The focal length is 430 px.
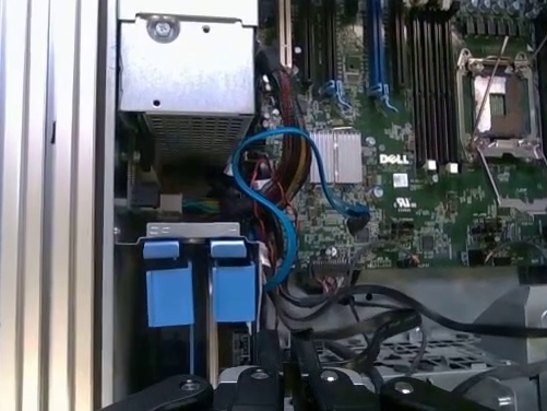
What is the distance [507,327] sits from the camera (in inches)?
11.92

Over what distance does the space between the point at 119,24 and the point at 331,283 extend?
0.241 metres

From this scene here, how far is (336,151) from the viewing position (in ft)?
1.175

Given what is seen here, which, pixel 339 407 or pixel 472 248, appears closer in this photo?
pixel 339 407

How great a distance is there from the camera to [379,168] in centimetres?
37.0

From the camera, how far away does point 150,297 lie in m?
0.195

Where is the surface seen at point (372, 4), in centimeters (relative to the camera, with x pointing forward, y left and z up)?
(37.6, -8.4, 17.1)

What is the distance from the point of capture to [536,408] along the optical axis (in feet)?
0.956

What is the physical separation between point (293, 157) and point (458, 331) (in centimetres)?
21.4

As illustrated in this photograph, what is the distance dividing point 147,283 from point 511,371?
21.2 cm

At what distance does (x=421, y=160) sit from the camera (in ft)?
1.227

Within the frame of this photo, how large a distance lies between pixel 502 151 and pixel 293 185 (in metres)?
0.210

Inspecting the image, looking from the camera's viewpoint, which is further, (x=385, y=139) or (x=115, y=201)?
(x=385, y=139)

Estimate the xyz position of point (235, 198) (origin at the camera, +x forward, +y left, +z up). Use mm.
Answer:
(299, 27, 5)

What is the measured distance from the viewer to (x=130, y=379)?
0.802 feet

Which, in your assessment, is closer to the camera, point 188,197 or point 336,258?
point 188,197

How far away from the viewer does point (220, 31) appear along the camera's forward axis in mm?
204

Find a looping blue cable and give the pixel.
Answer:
(285,224)
